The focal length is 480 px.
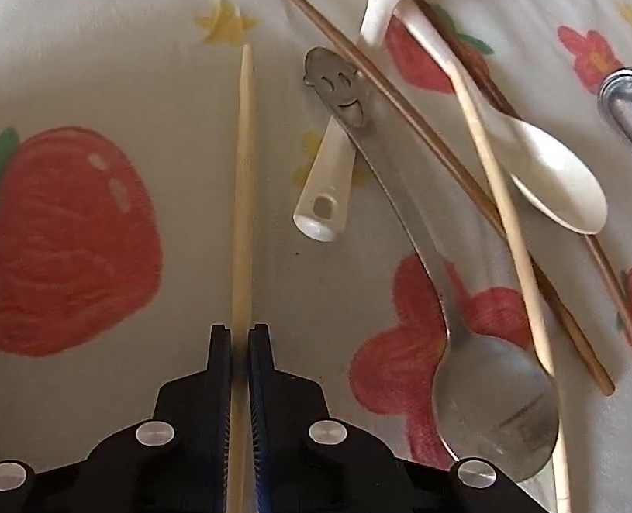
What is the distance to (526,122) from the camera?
0.604 feet

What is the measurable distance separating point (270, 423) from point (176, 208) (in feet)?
0.275

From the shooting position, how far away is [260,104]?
0.527ft

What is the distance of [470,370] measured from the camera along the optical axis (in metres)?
0.142

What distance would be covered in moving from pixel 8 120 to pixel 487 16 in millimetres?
215

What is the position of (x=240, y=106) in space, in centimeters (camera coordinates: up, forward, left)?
(5.2, 15.8, 2.6)

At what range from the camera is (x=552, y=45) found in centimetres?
20.5

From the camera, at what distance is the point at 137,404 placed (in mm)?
126

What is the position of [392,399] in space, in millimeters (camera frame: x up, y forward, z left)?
(-44, 141, -24)

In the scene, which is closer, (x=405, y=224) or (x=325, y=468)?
(x=325, y=468)

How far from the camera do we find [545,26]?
0.208 meters

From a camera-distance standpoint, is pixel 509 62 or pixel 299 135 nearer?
pixel 299 135

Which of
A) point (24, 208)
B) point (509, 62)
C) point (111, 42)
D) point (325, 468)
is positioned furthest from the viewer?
point (509, 62)

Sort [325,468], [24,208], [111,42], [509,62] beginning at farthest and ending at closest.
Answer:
[509,62] → [111,42] → [24,208] → [325,468]

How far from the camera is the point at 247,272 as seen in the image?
141mm

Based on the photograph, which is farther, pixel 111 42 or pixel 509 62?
pixel 509 62

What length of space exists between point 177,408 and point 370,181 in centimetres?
10.2

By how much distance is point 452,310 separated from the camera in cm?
15.2

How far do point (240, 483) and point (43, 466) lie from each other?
0.059m

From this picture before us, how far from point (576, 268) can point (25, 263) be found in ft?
0.646

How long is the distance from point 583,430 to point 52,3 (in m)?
0.273

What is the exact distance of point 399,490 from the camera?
69 mm

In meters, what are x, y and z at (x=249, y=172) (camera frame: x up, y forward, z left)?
(0.027, 0.150, 0.021)
